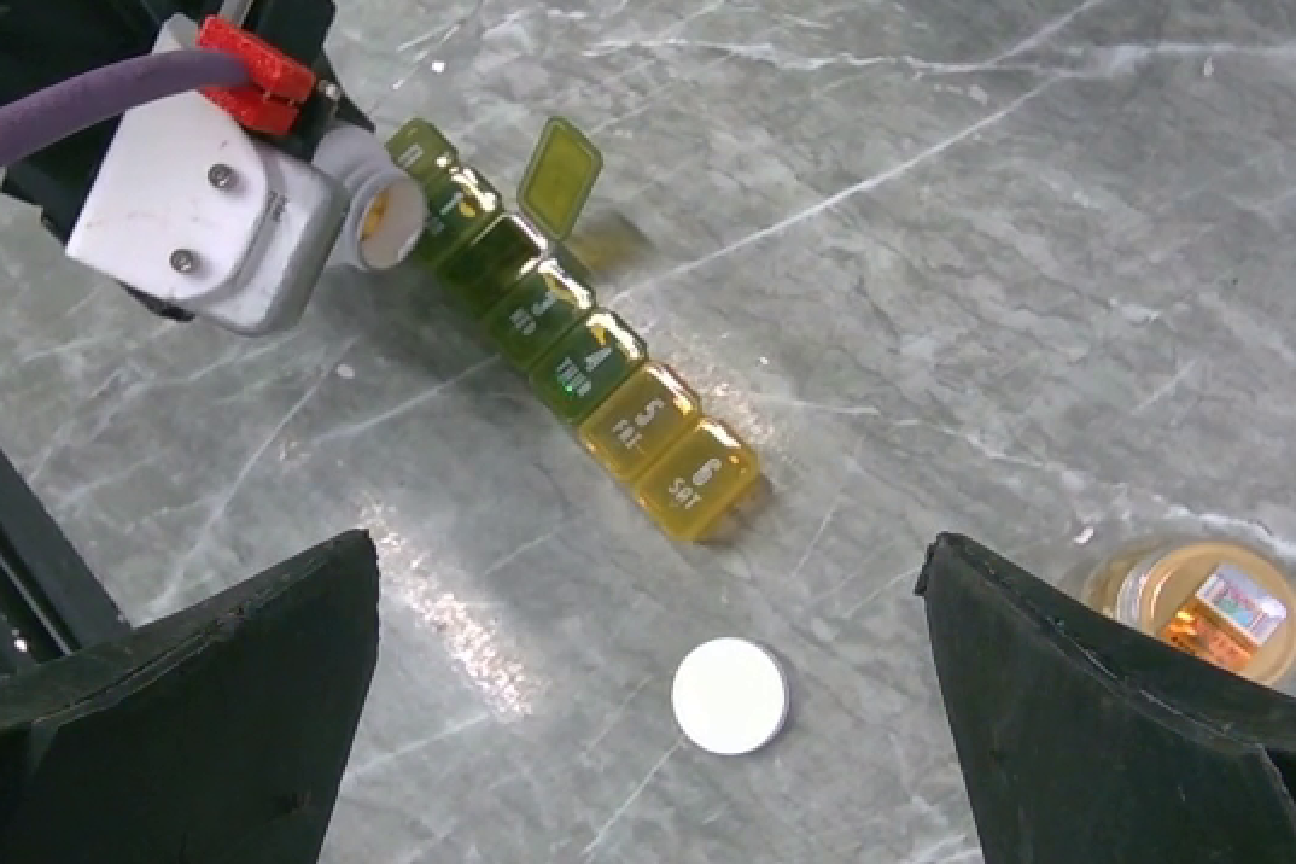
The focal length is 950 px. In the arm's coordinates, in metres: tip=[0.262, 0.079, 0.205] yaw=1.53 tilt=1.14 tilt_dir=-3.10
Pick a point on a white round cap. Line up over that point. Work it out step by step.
White round cap: at (730, 696)
Going straight down, the gripper lands at: (774, 629)
Offset right in the picture ≈ -0.014 m
Offset up in the picture ≈ -0.023 m
Picture right, in the arm's axes = (cos(yaw), sin(yaw)) = (cos(1.53), sin(1.53)) = (0.041, 0.999)
Picture up, in the arm's axes = (-sin(yaw), cos(yaw)) = (-0.999, 0.041)
Move = offset right × picture right + offset up × picture up = -0.014 × (0.041, 0.999) + (-0.023) × (-0.999, 0.041) = (0.022, -0.015) m
Goal = tip + move = (0.262, 0.079) + (0.022, -0.015) = (0.284, 0.064) m
Distance to move = √(0.022² + (-0.015)²) = 0.027 m
Already lined up (within 0.02 m)? 0.027 ≥ 0.02, so no
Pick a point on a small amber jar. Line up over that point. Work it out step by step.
Small amber jar: at (1203, 602)
Going straight down, the gripper lands at: (774, 629)
Offset right in the picture ≈ 0.113 m
Offset up in the picture ≈ 0.001 m
Picture right, in the arm's axes = (cos(yaw), sin(yaw)) = (cos(1.53), sin(1.53)) = (0.041, 0.999)
Picture up, in the arm's axes = (-sin(yaw), cos(yaw)) = (-0.999, 0.041)
Move = offset right × picture right + offset up × picture up = 0.113 × (0.041, 0.999) + 0.001 × (-0.999, 0.041) = (0.004, 0.113) m
Goal = tip + move = (0.262, 0.079) + (0.004, 0.113) = (0.266, 0.192) m
Distance to move = √(0.004² + 0.113²) = 0.113 m
Already lined up (within 0.02 m)? 0.113 ≥ 0.02, so no
